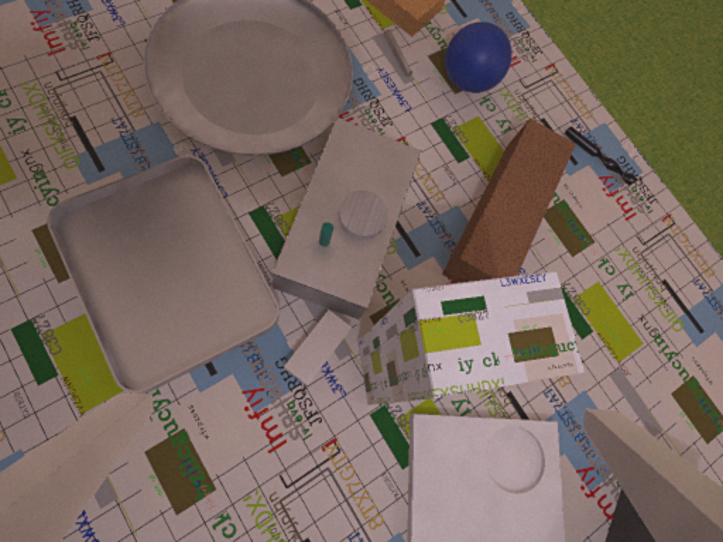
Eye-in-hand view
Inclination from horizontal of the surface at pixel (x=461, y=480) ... 0 deg
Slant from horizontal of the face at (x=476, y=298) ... 0 deg
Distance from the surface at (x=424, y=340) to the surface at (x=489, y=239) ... 21 centimeters
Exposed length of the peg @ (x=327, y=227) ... 3 centimeters
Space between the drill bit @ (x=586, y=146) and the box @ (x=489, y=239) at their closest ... 5 centimeters
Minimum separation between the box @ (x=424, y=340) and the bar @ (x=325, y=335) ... 1 centimeter
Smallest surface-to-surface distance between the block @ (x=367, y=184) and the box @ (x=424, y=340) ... 2 centimeters
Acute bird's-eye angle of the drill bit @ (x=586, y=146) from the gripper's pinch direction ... 38 deg
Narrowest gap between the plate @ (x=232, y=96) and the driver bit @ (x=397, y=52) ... 5 centimeters
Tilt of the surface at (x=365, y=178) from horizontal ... 0 deg
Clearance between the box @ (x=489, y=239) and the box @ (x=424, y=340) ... 5 centimeters
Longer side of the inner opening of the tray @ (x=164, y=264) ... 17 centimeters
